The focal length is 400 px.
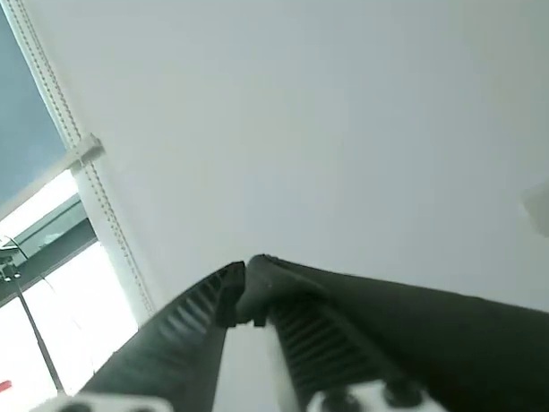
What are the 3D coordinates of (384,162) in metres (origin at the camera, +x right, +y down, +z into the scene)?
(0.157, -0.062, 0.580)

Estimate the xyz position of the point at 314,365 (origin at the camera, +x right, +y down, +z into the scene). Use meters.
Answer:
(0.009, 0.034, 0.088)

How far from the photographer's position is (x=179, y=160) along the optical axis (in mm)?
659

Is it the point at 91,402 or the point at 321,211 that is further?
the point at 321,211

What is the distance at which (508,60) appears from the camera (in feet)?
1.756

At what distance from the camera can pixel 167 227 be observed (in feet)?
2.196

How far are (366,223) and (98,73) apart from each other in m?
0.513

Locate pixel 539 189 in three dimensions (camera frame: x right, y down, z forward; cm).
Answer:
(34.8, -2.2, 53.6)

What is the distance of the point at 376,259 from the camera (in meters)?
0.588

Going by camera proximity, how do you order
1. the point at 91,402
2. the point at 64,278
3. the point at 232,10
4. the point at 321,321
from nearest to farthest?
the point at 91,402, the point at 321,321, the point at 232,10, the point at 64,278

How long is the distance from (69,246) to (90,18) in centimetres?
63.0

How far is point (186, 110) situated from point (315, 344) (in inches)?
23.89

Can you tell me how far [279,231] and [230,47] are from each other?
295mm

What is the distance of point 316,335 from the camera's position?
9.6cm

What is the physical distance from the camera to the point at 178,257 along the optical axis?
666 mm

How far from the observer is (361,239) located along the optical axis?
1.943ft

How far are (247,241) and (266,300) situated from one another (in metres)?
0.524

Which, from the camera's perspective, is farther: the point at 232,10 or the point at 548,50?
the point at 232,10

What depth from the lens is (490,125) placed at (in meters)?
0.544

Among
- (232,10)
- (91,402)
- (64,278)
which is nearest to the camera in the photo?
(91,402)

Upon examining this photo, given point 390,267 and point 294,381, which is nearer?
point 294,381

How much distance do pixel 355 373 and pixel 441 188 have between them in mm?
529

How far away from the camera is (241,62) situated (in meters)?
0.626
